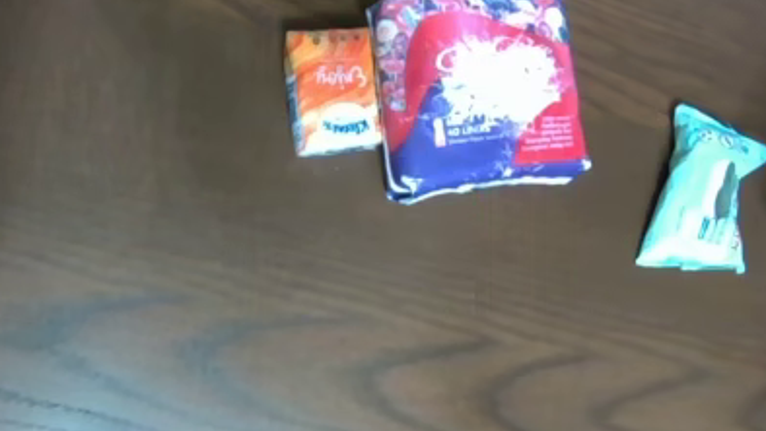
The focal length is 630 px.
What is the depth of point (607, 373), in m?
0.481
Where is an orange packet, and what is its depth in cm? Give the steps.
Location: (329, 59)
Opposite edges: (325, 31), (338, 151)
Span in pixels = sqrt((338 - 325)**2 + (151 - 31)**2) = 121 px
True span ~ 7.4 cm
Distance from the camera = focal length * true span / span in pixels = 630 * 7.4 / 121 = 38.5 cm
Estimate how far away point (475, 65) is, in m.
0.385
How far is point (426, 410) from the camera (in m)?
0.444
